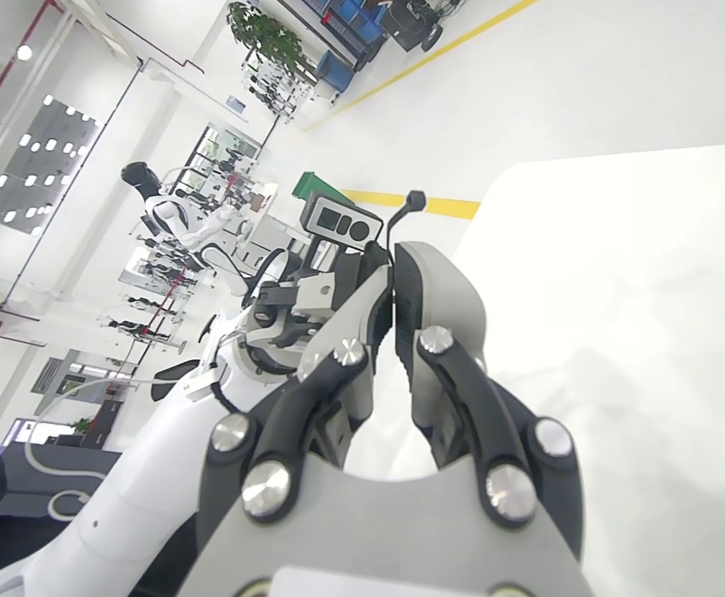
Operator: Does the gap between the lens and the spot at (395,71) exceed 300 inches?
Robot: no
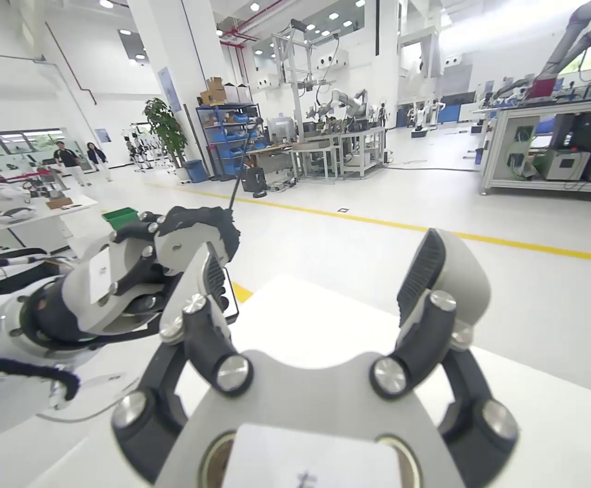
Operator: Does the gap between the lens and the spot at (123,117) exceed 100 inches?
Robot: yes
